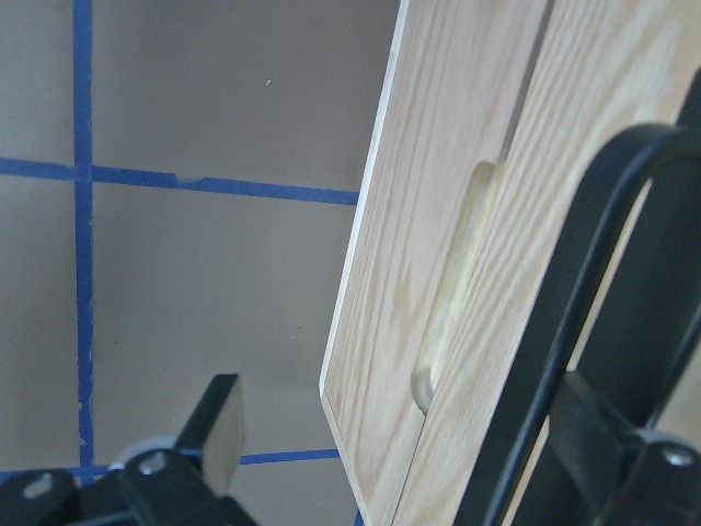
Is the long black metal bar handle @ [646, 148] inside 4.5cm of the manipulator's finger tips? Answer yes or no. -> No.
